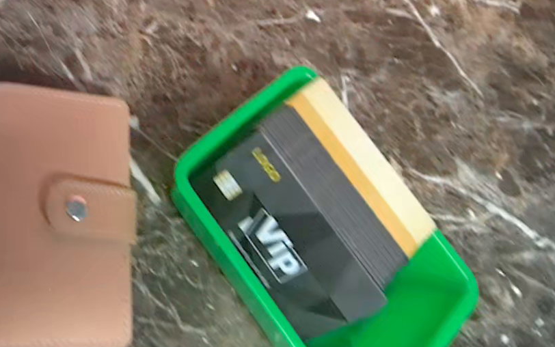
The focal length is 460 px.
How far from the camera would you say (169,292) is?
0.225 meters

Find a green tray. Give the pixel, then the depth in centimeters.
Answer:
(428, 335), 24.9 centimeters

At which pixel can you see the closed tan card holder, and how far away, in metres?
[42,223], 0.179 metres

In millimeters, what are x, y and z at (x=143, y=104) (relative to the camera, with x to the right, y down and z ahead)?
(-71, -34, 237)

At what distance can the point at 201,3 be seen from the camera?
0.269 meters

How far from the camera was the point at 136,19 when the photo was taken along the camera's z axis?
0.801ft

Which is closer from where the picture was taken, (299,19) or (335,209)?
(335,209)

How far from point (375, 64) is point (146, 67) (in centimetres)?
15.4

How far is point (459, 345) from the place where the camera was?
30.4 cm

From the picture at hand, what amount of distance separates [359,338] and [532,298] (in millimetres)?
134

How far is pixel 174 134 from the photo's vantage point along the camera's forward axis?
0.799 ft

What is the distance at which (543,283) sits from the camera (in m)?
0.347

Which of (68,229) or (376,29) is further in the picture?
(376,29)

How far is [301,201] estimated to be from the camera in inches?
8.68

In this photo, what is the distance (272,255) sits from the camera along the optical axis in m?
0.229

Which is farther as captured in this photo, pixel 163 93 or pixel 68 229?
pixel 163 93

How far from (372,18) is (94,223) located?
23.2 centimetres

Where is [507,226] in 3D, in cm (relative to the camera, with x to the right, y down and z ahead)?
(13.0, 2.7, 34.5)

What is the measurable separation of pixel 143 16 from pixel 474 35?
243 millimetres
